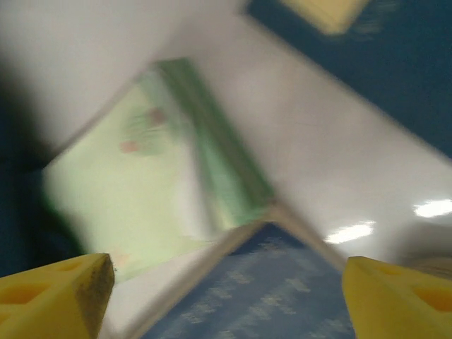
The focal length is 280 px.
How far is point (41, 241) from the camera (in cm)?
17.6
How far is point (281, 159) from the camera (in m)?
0.148
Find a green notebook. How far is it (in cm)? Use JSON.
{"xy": [141, 183], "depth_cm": 15.9}
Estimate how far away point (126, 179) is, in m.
0.161
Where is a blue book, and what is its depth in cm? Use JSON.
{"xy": [282, 289], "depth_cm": 15.6}
